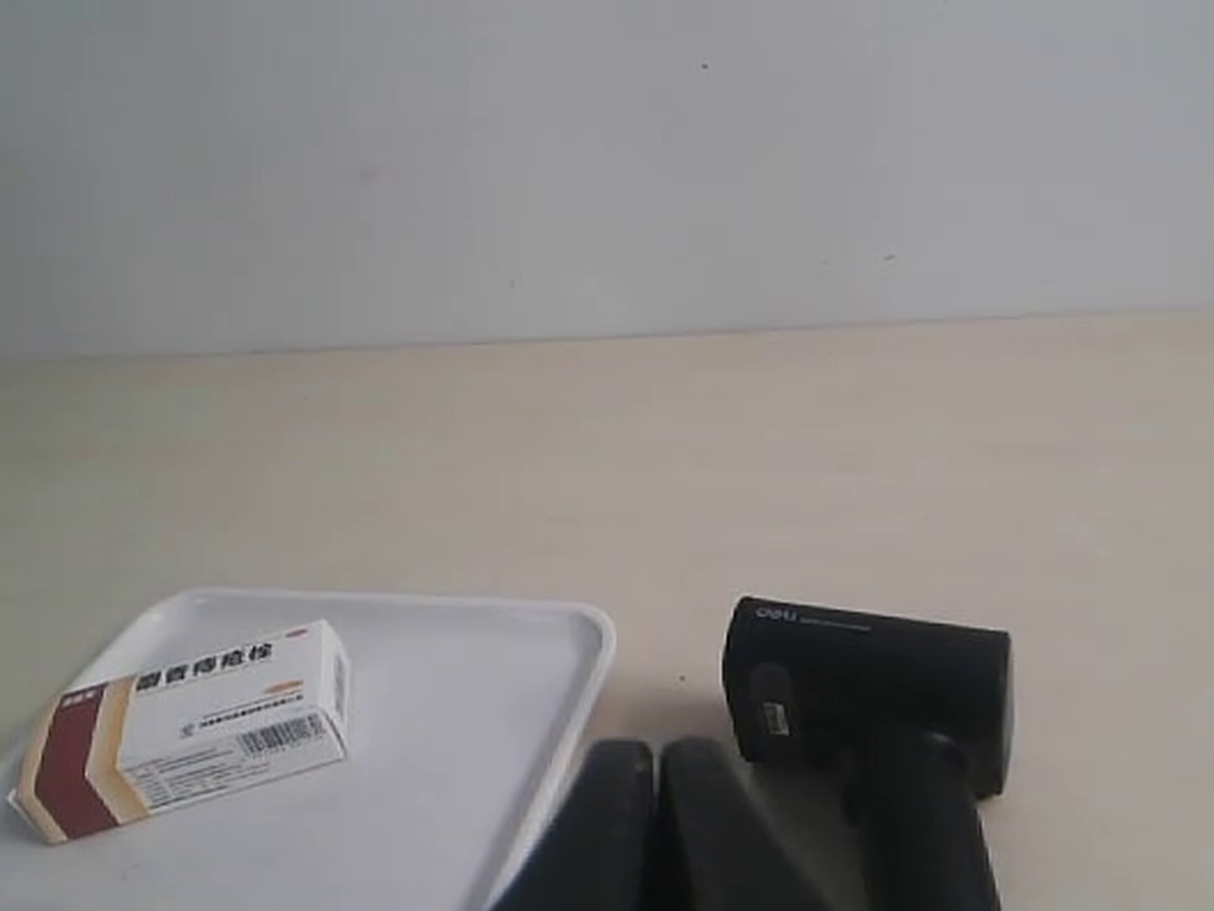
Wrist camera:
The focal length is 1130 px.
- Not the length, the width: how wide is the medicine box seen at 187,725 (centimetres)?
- It measures about 6.1 centimetres.
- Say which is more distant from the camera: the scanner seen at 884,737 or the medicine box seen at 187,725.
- My answer is the medicine box.
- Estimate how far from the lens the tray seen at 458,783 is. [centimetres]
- Close to 43.3 centimetres.
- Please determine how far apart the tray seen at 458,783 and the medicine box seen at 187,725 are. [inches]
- Roughly 4.3 inches in a straight line.
